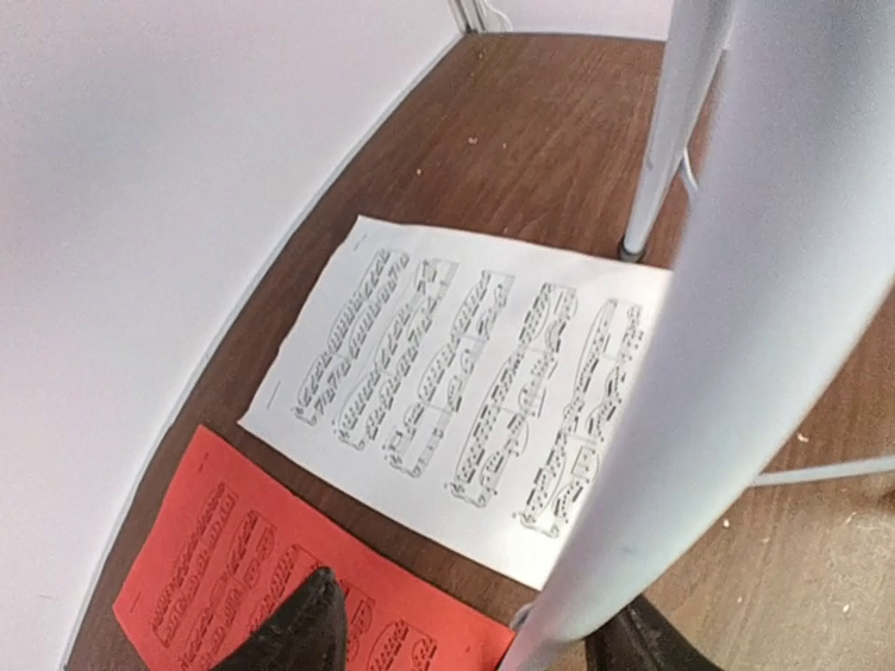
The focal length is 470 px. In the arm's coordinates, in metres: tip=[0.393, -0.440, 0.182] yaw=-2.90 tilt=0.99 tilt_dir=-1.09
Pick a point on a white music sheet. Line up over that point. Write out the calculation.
White music sheet: pixel (452, 373)
Where the gripper would land: (566, 592)
Gap right in the picture ≈ -0.065 m
Gap up in the picture ≈ 0.139 m
Picture right, in the arm's axes = (cos(yaw), sin(yaw)) = (cos(-2.90), sin(-2.90)) = (-0.971, -0.239)
Picture up, in the arm's axes = (-sin(yaw), cos(yaw)) = (0.239, -0.971)
Move = gap right · picture right + gap up · picture up = -0.065 · (-0.971, -0.239) + 0.139 · (0.239, -0.971) = (0.096, -0.119) m
Target = tip + move = (0.393, -0.440) + (0.096, -0.119) = (0.489, -0.559) m
Distance to move = √(0.096² + (-0.119)²) = 0.153 m
Lined up before the move (within 0.02 m)? 0.153 ≥ 0.02, so no
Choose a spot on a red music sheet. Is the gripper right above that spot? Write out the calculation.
Red music sheet: pixel (234, 541)
Where the gripper would land: (566, 592)
Gap right in the picture ≈ -0.237 m
Gap up in the picture ≈ 0.025 m
Picture right, in the arm's axes = (cos(yaw), sin(yaw)) = (cos(-2.90), sin(-2.90)) = (-0.971, -0.239)
Picture up, in the arm's axes = (-sin(yaw), cos(yaw)) = (0.239, -0.971)
Move = gap right · picture right + gap up · picture up = -0.237 · (-0.971, -0.239) + 0.025 · (0.239, -0.971) = (0.236, 0.032) m
Target = tip + move = (0.393, -0.440) + (0.236, 0.032) = (0.629, -0.408) m
Distance to move = √(0.236² + 0.032²) = 0.238 m
Lined up (within 0.02 m)? 0.238 ≥ 0.02, so no
